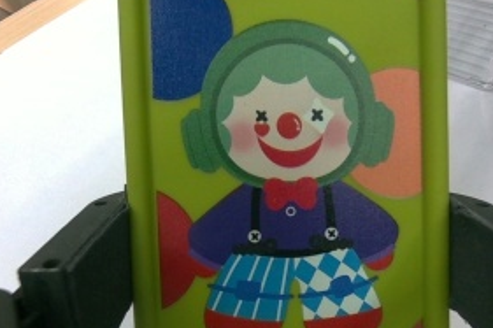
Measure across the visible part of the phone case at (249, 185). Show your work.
Physical size ≈ 6.8 cm
Edges: (128, 187), (446, 182)
Apparent size = √((446 - 128)² + (187 - 182)²) = 318 px
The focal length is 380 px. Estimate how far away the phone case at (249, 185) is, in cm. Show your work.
Distance from the camera = focal length · physical size / apparent size = 380 · 6.8 / 318 = 8.1 cm
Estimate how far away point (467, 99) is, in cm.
24.8
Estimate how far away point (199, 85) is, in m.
0.08
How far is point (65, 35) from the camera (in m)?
0.34
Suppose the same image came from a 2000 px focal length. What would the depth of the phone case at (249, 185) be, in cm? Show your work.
Distance from the camera = focal length · physical size / apparent size = 2000 · 6.8 / 318 = 42.8 cm
